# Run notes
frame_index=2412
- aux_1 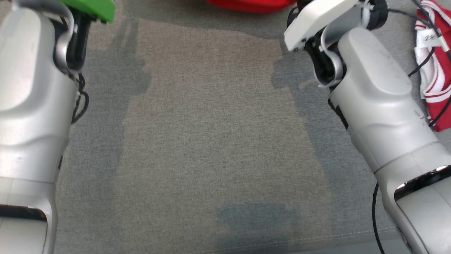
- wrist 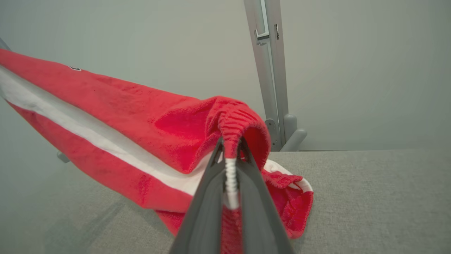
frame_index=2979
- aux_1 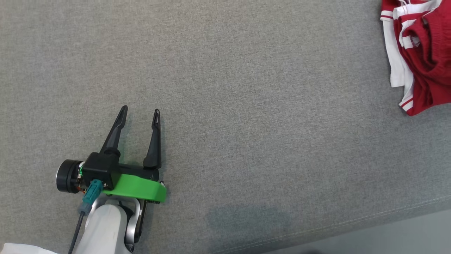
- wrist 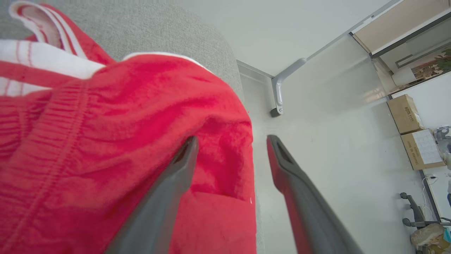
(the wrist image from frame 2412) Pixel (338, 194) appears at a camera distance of 210 mm.
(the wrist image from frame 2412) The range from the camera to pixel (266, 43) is 390 mm.
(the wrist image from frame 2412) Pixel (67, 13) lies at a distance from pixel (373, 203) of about 779 mm.
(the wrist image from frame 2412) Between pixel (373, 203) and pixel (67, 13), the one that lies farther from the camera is pixel (67, 13).
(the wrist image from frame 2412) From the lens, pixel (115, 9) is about 414 mm away.
